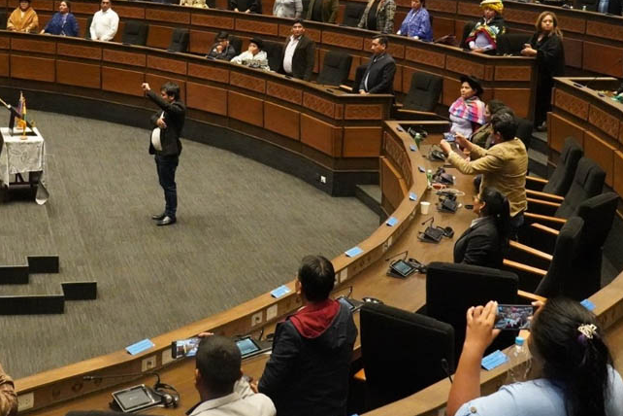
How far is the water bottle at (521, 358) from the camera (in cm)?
384.4
